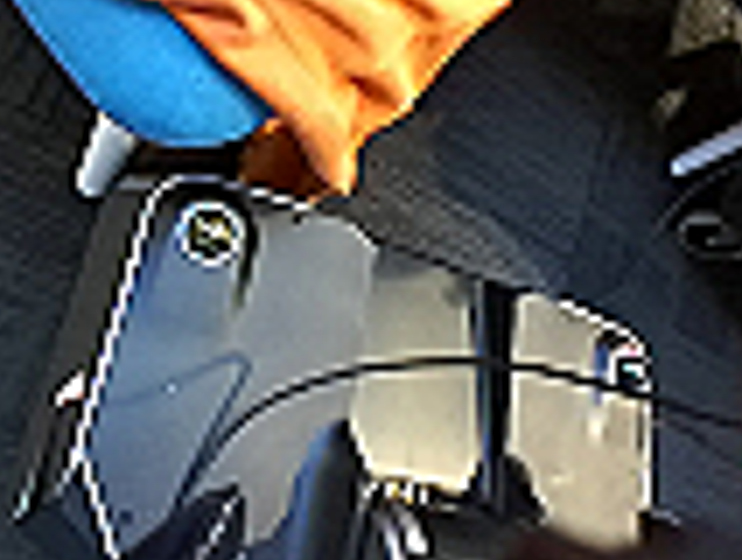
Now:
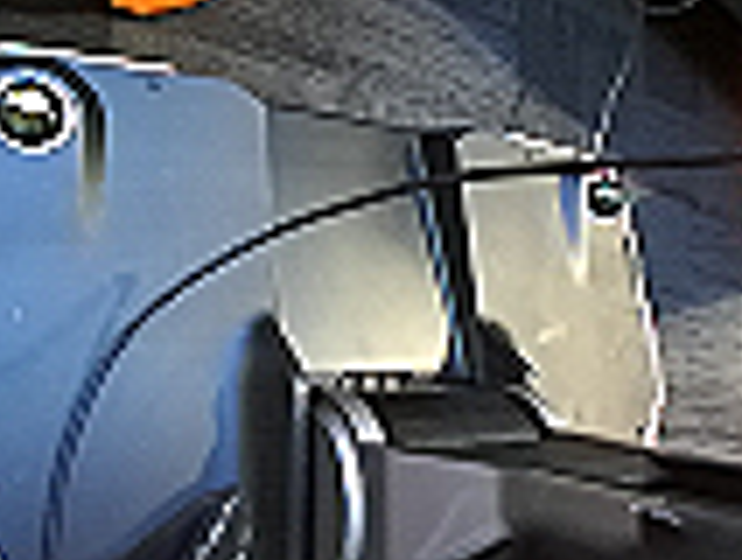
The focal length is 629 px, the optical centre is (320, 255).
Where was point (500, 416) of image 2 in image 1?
[511, 548]
